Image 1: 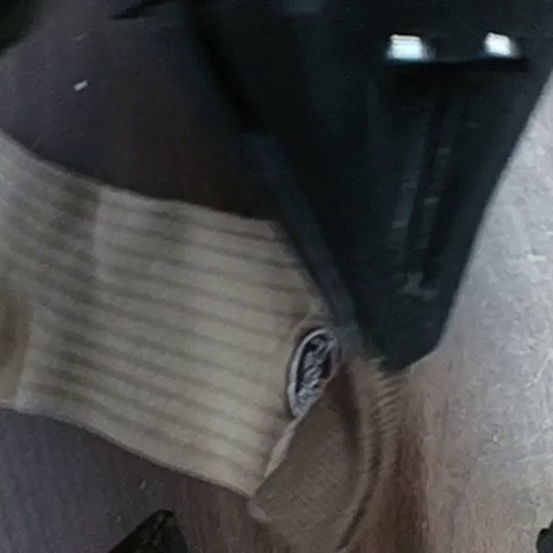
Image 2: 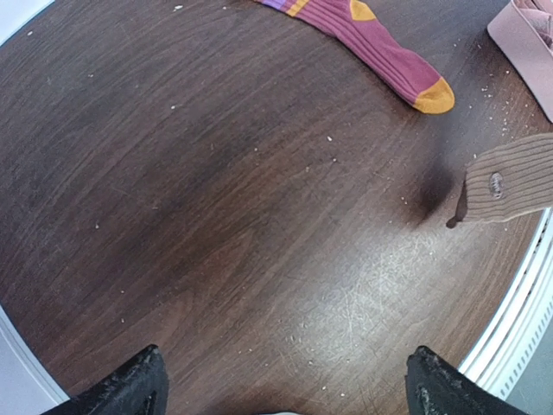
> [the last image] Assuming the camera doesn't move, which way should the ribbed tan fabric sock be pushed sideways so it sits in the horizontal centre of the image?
left
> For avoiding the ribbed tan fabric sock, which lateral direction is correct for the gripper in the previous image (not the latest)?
right
